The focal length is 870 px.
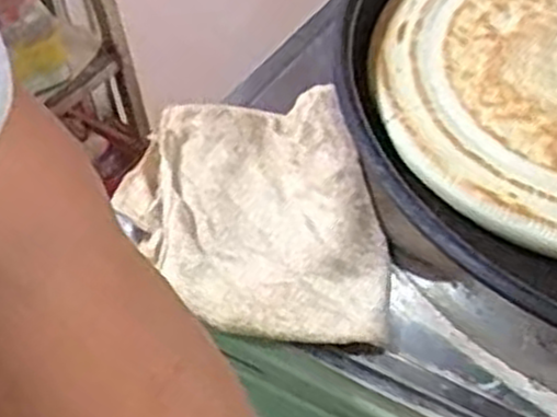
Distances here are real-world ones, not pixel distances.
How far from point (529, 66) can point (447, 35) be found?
0.233ft

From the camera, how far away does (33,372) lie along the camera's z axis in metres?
0.261

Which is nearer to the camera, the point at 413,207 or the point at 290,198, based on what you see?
the point at 413,207

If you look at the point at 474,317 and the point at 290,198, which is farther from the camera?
the point at 290,198

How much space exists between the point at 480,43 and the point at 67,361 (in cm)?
45.8

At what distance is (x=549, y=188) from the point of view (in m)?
0.528

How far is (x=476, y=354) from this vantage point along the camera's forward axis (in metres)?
0.510

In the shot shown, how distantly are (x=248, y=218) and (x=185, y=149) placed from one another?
0.073 m

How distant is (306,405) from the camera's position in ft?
1.855

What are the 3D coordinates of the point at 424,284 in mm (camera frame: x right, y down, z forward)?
(93, 48, 543)

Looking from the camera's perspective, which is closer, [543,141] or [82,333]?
[82,333]

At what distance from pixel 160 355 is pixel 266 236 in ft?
0.900

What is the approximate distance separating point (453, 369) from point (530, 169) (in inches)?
5.52

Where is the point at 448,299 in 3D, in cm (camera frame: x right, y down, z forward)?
(10.5, 5.6, 52.4)

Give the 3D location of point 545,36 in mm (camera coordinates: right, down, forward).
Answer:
(193, -125, 623)

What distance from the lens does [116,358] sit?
0.875 ft

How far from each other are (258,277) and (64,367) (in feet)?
0.900

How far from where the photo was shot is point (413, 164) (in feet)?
1.854

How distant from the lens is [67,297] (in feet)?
0.825

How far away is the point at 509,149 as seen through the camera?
0.557 meters

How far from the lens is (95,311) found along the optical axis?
10.09 inches

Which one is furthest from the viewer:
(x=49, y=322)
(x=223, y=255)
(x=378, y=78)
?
(x=378, y=78)

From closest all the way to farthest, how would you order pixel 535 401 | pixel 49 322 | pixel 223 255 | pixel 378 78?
pixel 49 322, pixel 535 401, pixel 223 255, pixel 378 78
